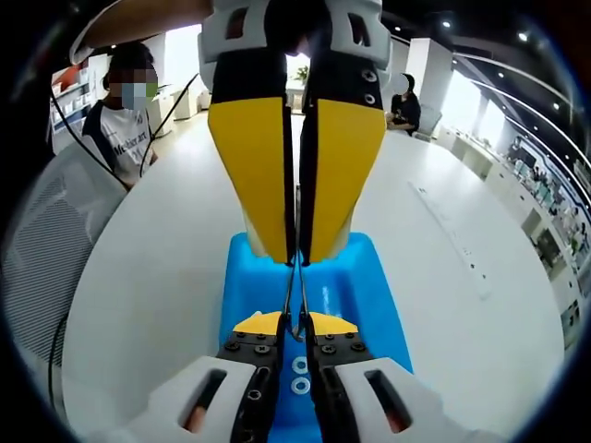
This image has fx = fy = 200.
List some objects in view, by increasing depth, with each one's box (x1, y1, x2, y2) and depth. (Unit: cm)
- blue plastic tray: [220, 233, 413, 443], 18.1 cm
- gray mesh chair: [413, 104, 442, 141], 160.6 cm

